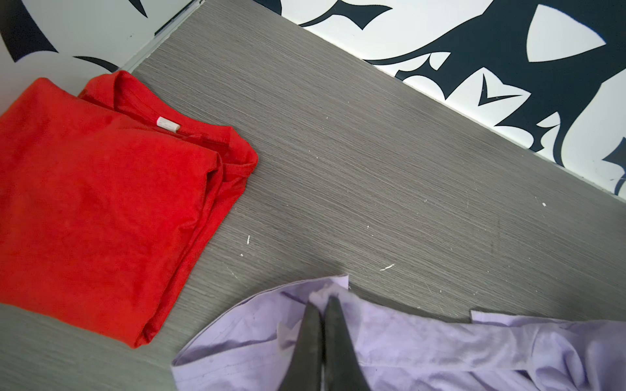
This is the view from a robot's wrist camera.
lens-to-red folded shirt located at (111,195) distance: 224 millimeters.
